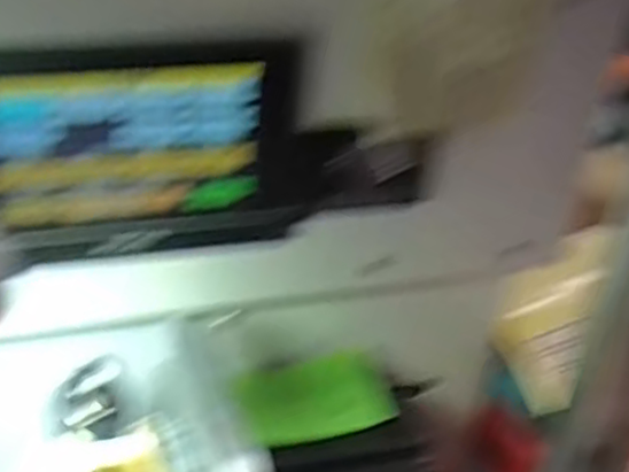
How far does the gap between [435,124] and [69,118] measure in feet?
0.47

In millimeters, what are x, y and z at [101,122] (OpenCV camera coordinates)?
(-77, -41, 302)

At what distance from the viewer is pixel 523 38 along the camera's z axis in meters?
0.35

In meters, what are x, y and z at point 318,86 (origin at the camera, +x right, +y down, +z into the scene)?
(0.001, -0.055, 0.321)

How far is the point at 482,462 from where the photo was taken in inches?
20.18

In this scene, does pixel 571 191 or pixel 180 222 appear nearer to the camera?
pixel 180 222

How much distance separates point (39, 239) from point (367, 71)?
0.455 ft

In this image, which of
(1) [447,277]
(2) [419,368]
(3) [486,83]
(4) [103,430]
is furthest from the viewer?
(2) [419,368]

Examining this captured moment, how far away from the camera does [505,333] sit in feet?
1.58

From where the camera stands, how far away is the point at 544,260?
397 mm

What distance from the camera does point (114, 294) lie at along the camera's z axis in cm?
35.2

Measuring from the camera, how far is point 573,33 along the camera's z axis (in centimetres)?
35.1

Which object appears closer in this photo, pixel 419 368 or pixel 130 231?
pixel 130 231

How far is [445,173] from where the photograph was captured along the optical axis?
0.36 m

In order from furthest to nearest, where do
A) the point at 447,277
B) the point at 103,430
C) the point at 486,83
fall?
the point at 447,277 → the point at 486,83 → the point at 103,430

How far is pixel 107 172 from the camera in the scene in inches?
12.36

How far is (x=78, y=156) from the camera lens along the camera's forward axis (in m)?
0.31

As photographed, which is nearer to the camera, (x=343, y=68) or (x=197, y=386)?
(x=343, y=68)

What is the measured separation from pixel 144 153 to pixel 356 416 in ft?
0.55

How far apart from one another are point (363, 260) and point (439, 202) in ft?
0.13

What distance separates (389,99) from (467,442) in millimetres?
258

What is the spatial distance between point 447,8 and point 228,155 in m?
0.10

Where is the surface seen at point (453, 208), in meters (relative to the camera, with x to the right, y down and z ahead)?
(0.060, -0.011, 0.374)
